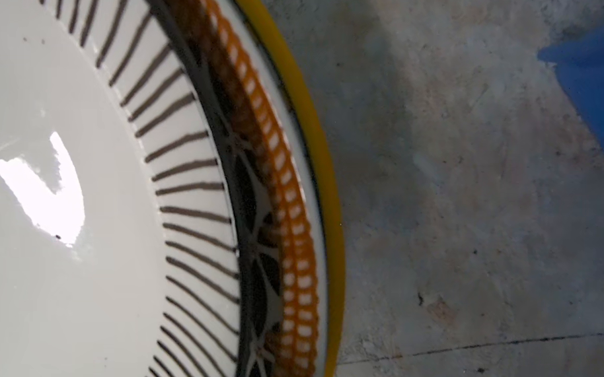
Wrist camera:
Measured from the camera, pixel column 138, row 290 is 11 cm away.
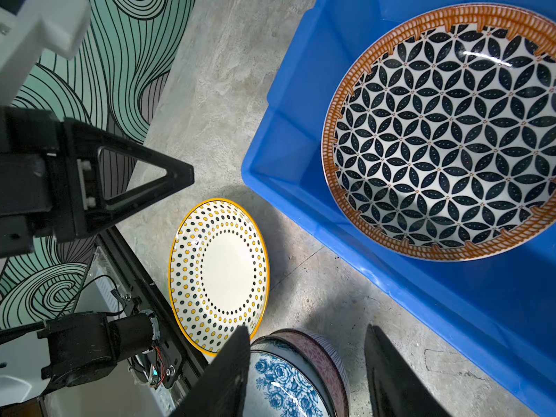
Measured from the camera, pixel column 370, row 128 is 24 cm away.
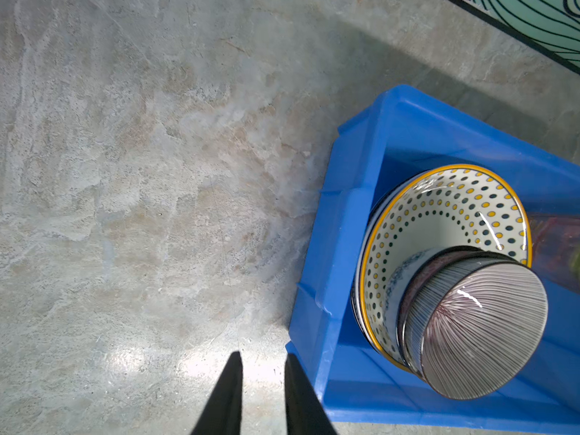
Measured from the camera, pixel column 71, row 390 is 21 cm away.
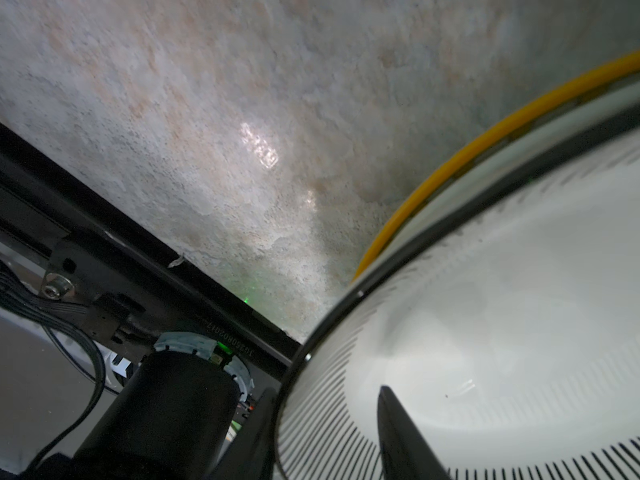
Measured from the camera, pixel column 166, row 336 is 16 cm away.
